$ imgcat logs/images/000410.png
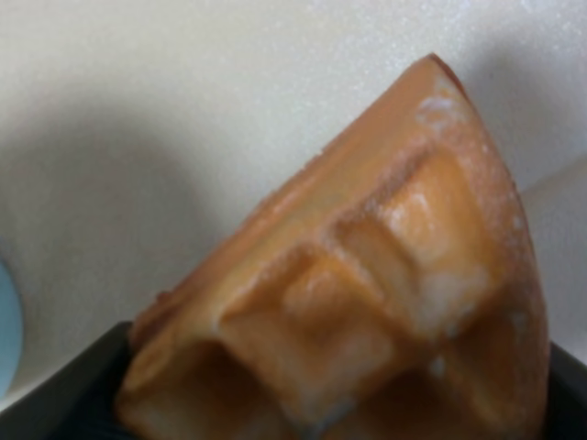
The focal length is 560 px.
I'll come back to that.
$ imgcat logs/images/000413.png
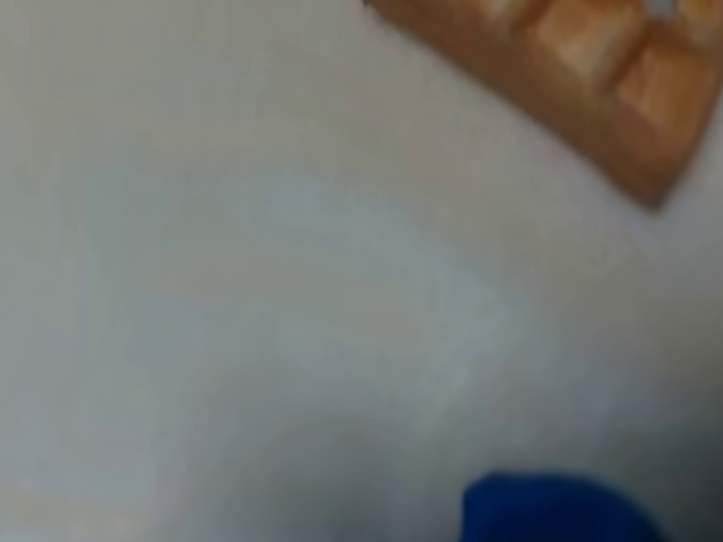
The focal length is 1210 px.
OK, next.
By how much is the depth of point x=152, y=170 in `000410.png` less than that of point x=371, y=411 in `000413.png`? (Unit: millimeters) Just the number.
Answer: 152
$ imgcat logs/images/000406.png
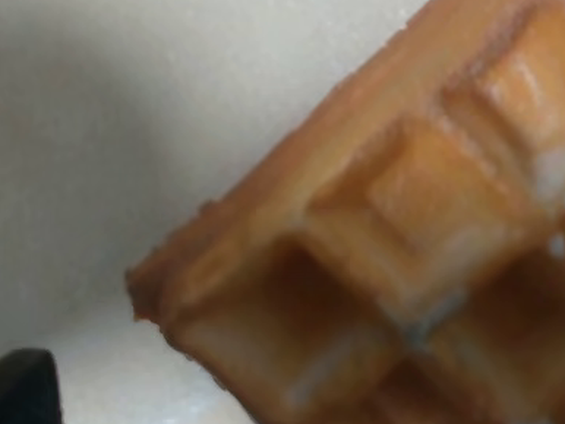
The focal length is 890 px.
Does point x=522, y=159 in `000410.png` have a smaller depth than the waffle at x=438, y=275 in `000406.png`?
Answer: no
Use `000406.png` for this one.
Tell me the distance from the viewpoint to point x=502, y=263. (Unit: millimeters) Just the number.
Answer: 125
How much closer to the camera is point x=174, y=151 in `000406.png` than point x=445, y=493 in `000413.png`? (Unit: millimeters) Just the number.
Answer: 155
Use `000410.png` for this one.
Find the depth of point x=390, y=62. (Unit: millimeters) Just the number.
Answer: 146
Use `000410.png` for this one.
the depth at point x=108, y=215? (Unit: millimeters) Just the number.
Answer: 154
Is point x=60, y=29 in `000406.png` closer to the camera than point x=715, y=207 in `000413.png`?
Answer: yes
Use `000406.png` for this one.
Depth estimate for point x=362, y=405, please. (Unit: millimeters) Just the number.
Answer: 131
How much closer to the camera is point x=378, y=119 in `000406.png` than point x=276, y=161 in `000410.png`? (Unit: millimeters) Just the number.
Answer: 25
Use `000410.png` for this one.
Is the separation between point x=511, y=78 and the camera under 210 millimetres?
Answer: yes
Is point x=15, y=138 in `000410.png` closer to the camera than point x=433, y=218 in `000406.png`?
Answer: no
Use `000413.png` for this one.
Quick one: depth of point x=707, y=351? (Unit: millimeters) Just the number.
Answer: 312
